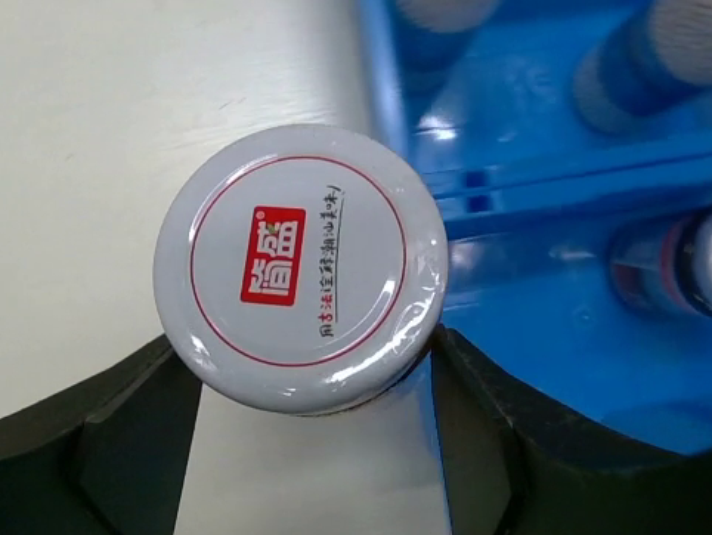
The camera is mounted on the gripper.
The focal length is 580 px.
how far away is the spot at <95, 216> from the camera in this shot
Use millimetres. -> Its depth is about 348 mm.
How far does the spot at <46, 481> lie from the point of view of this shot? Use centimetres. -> It's roughly 6.9 cm from the lens.
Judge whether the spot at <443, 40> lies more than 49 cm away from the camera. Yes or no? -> no
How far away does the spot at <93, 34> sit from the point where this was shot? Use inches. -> 13.8 in from the camera.
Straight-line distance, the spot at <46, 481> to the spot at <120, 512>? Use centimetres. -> Approximately 2.7 cm.
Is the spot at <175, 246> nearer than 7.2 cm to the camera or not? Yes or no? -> no
